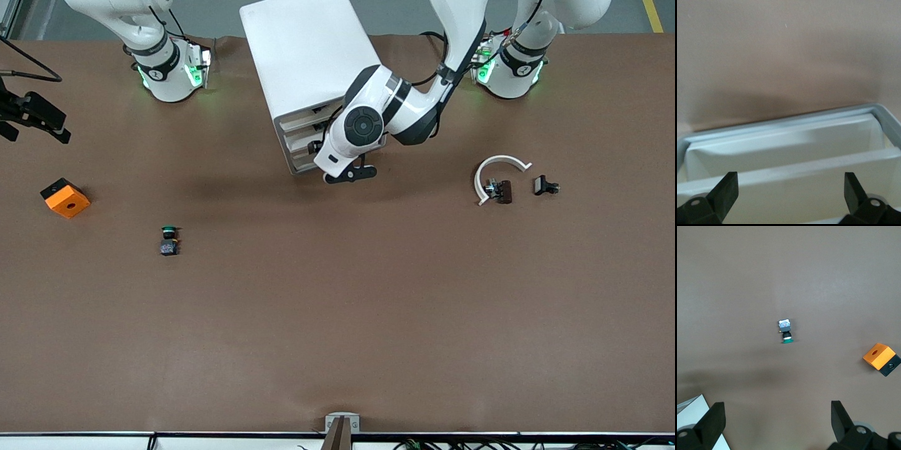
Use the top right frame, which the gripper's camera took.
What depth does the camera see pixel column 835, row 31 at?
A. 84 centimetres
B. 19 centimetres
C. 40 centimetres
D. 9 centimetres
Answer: B
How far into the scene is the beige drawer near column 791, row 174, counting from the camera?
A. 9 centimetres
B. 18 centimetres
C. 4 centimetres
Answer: B
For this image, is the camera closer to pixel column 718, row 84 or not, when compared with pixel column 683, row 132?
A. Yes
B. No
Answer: A
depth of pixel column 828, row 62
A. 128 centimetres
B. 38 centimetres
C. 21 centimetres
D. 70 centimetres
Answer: C
